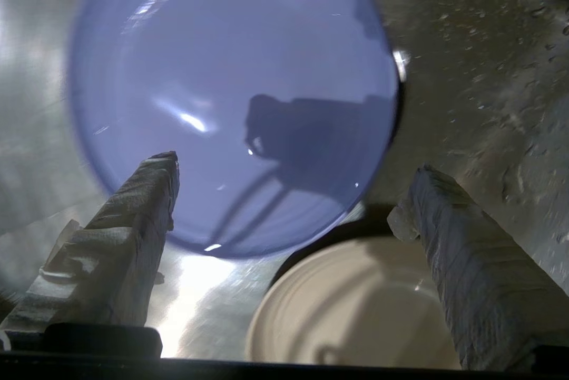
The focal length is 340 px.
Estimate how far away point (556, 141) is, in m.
0.19
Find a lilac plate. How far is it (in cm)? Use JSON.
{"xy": [248, 85], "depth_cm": 20.0}
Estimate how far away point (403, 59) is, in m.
0.19
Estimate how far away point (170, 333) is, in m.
0.28
